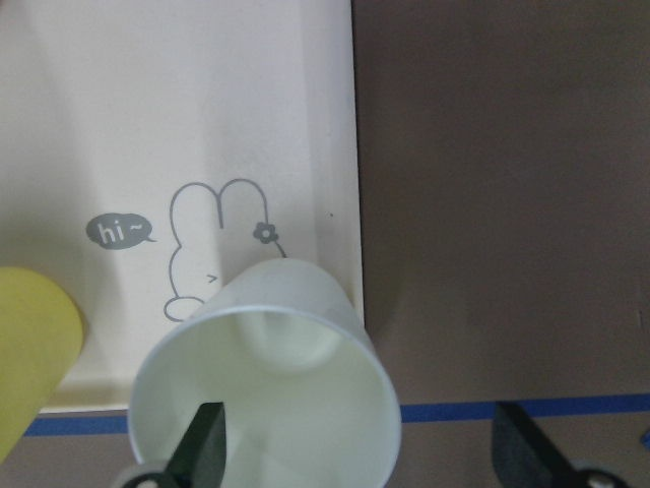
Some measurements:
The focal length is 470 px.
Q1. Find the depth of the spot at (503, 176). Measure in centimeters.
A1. 19.6 centimeters

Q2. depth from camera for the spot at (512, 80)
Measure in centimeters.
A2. 18.6 centimeters

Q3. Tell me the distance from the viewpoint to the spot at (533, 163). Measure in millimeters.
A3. 194 millimeters

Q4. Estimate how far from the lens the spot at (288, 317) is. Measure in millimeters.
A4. 210 millimeters

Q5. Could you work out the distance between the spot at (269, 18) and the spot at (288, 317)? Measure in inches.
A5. 4.8 inches

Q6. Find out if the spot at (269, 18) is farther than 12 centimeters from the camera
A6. Yes

